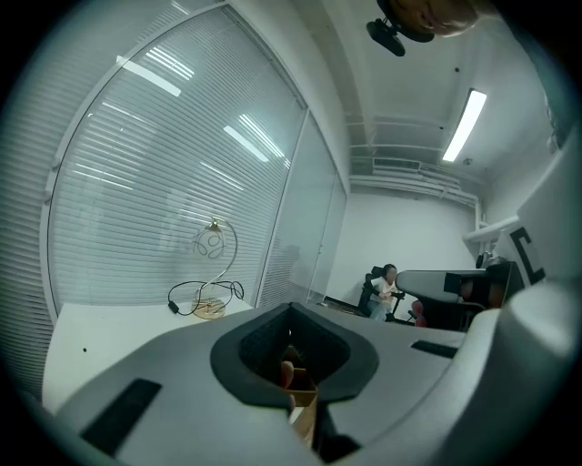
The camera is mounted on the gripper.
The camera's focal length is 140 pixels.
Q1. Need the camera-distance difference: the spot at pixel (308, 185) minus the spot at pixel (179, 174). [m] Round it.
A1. The spot at pixel (308, 185) is 0.9 metres farther back.

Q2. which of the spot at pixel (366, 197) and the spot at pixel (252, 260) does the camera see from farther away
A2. My answer is the spot at pixel (366, 197).

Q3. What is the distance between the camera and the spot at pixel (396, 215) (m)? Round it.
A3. Approximately 2.5 metres.

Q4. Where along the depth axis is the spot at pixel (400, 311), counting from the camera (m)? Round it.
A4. 2.1 metres, roughly.

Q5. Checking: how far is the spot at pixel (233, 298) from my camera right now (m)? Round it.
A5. Around 0.7 metres.

